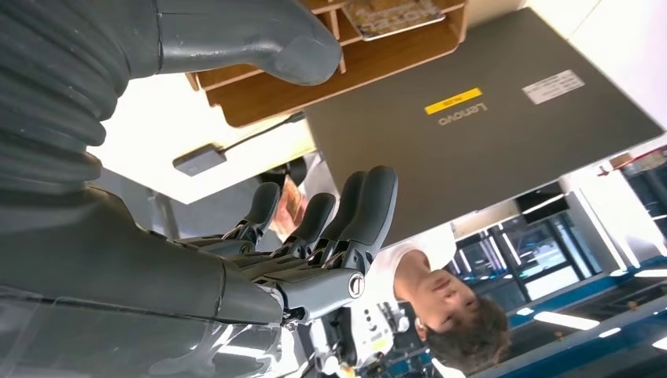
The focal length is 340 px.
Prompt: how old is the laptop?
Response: can't tell from the photo

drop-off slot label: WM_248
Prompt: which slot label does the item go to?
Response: It goes to WM_248.

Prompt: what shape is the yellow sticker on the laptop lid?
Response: long thin rectangle

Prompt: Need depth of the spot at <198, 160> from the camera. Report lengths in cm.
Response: ~55cm

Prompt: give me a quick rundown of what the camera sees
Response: The view is upside down, with a dark robot hand on the left reaching across a light tabletop. A grey Lenovo computer lid and a wooden organizer are on the table, and a dark-haired person in a white top is behind it. The background looks like a bright indoor space with large windows and ceiling lights.

